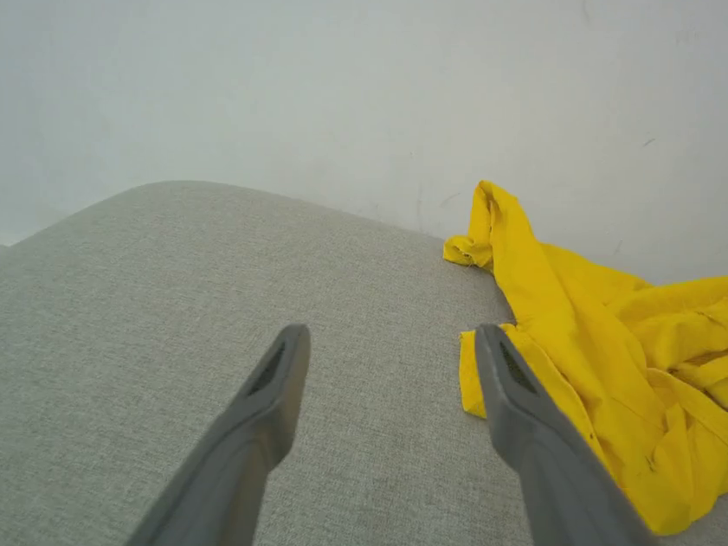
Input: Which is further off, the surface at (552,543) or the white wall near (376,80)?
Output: Of the surface at (552,543) and the white wall near (376,80), the more distant from the viewpoint is the white wall near (376,80).
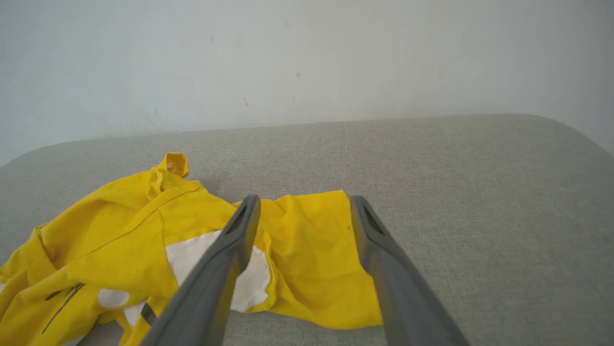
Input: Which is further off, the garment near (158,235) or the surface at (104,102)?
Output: Of the garment near (158,235) and the surface at (104,102), the more distant from the viewpoint is the surface at (104,102).
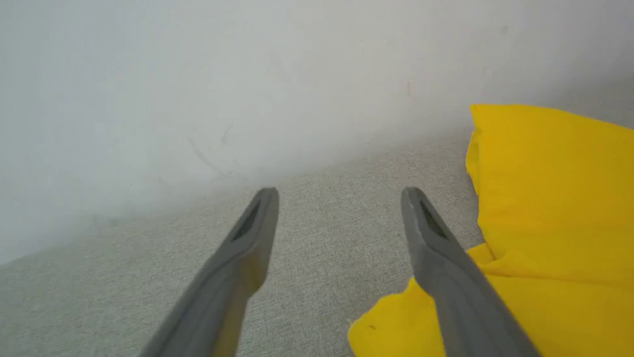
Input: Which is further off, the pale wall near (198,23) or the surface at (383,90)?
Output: Of the pale wall near (198,23) and the surface at (383,90), the more distant from the viewpoint is the surface at (383,90).
